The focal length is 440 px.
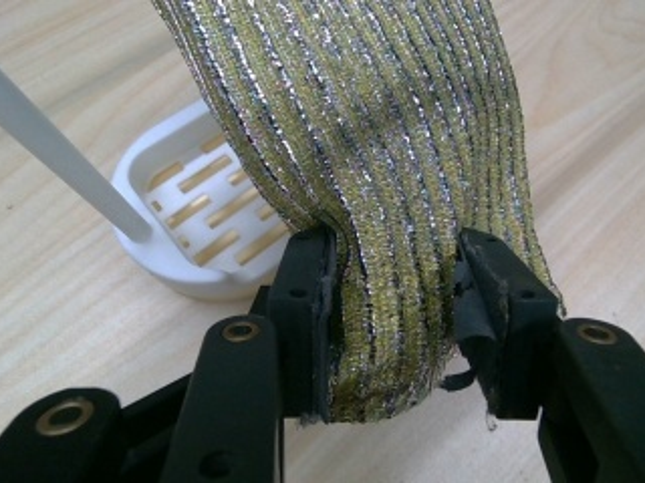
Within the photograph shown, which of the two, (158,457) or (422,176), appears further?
(422,176)

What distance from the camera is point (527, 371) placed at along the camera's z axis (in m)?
0.071

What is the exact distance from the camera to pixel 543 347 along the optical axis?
7.0cm

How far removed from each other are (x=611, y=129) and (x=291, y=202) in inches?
6.93

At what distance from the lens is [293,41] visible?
84 mm

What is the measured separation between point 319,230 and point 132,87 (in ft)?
0.473

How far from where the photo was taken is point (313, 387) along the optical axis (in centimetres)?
7.6

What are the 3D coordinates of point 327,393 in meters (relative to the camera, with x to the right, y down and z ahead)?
(0.001, 0.027, 0.079)

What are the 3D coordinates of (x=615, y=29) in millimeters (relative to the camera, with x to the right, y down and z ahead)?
(149, -109, 210)

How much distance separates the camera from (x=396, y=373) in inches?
3.45

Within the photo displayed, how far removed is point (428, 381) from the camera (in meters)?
0.091

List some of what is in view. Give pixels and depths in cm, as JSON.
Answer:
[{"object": "glittery yellow-green cloth", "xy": [371, 151], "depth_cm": 8.7}]

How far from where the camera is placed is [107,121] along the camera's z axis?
0.188m

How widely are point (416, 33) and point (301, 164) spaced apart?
37mm

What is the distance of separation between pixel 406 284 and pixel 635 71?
200mm

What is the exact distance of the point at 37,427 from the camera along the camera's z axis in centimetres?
5.6

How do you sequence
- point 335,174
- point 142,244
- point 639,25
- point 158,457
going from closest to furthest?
1. point 158,457
2. point 335,174
3. point 142,244
4. point 639,25

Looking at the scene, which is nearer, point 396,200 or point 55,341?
point 396,200
